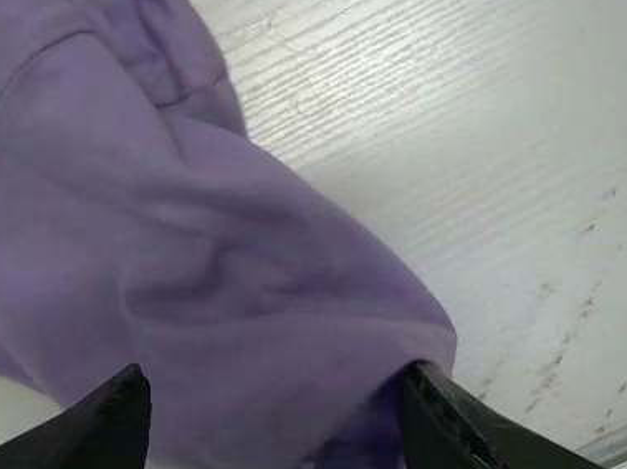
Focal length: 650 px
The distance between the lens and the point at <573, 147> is 8.1 in.
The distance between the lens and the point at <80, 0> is 7.5 in.
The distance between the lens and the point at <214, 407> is 7.3 in.
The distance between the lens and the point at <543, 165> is 8.1 in.
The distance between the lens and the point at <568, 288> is 8.2 in.
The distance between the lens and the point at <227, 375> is 7.3 in.
